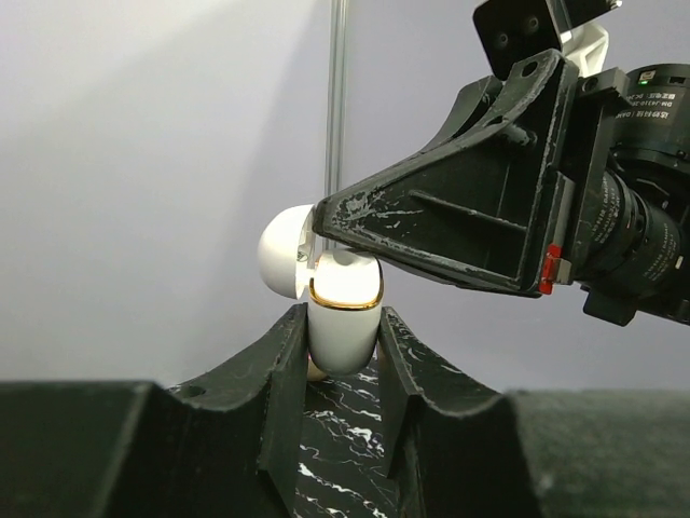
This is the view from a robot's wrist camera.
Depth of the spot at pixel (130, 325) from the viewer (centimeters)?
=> 70.5
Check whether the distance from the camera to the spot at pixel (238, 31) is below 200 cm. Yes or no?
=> yes
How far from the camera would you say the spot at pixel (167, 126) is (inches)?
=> 27.2
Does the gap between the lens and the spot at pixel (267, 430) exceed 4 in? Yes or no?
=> no
